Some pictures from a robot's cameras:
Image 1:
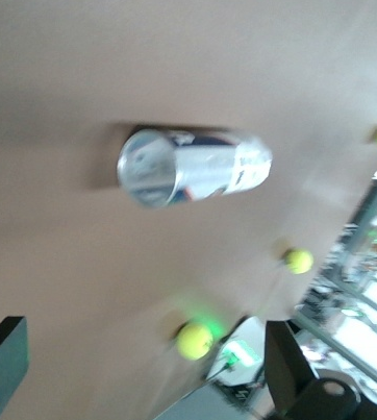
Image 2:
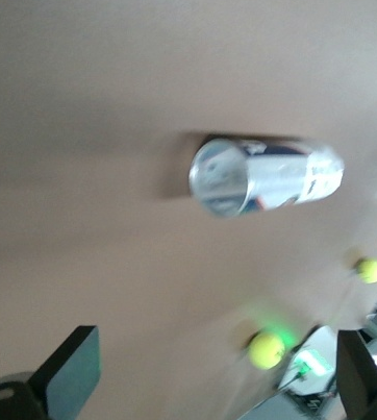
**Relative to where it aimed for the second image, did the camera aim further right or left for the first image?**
Right

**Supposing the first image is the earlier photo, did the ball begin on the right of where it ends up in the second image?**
No

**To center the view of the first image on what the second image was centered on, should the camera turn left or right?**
Left

